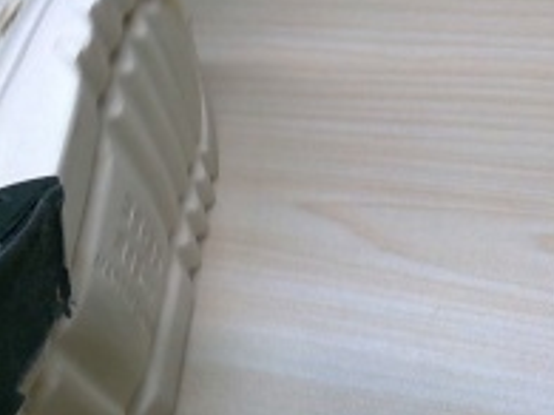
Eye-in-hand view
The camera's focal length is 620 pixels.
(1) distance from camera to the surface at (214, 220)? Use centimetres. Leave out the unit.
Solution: 24.3
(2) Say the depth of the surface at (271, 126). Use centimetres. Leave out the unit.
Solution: 27.5
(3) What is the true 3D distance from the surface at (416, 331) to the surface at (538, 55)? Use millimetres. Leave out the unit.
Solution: 162
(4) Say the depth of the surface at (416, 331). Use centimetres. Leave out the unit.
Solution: 20.6
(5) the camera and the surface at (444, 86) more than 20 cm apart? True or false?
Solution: True
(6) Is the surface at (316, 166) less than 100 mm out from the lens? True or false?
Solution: False
